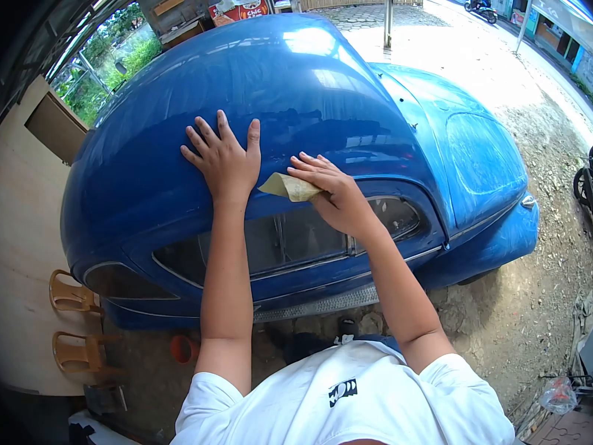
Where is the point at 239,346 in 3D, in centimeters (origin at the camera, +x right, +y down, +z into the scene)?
(-9.8, 20.3, 32.9)

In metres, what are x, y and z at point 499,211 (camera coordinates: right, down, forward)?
(0.887, -0.062, 0.707)

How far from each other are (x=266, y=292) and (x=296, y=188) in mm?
508

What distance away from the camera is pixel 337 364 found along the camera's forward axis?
33.0 cm

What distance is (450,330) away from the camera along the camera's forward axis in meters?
1.152

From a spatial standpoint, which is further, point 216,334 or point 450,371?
point 216,334

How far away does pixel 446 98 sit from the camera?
830 mm

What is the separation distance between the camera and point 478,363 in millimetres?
973

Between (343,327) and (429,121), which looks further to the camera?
(343,327)

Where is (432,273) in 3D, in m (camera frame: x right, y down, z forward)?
(0.785, 0.296, 1.131)

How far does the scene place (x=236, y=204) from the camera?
34.2 centimetres

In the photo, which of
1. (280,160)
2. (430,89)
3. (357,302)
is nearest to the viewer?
(280,160)

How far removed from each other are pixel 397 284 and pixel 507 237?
95.2 centimetres

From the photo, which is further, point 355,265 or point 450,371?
point 355,265

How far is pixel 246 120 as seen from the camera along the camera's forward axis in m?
0.376

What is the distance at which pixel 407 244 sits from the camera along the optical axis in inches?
26.89

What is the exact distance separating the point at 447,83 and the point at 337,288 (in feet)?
4.229

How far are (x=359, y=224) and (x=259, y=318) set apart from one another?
1.210m

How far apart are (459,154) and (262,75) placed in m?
0.791

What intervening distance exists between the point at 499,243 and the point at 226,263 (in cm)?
115.8

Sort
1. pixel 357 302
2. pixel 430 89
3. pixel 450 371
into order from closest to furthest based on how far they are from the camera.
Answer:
pixel 450 371 < pixel 430 89 < pixel 357 302

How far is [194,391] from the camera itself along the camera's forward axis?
0.760ft

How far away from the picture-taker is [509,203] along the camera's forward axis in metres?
0.702
